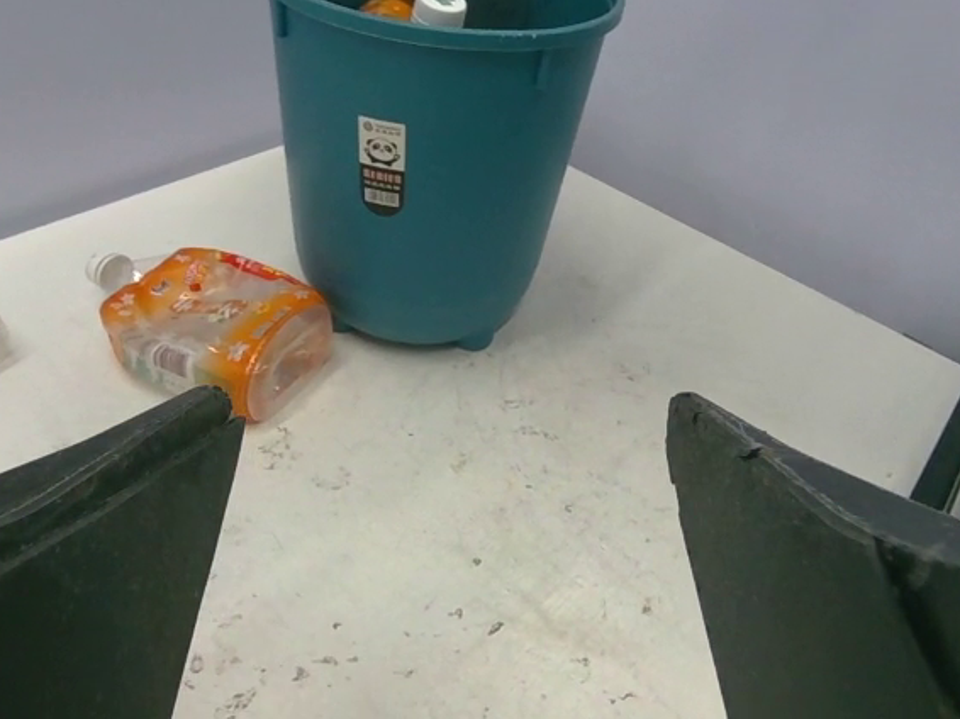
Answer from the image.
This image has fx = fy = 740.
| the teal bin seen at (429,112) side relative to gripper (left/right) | Left. |
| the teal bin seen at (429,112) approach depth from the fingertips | 29 cm. |
